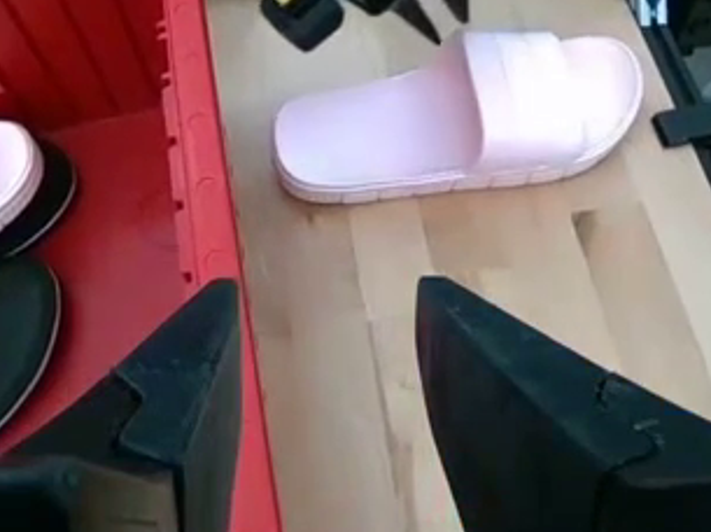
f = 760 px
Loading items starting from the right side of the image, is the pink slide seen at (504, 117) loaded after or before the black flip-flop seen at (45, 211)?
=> before
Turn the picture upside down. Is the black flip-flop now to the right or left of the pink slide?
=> right
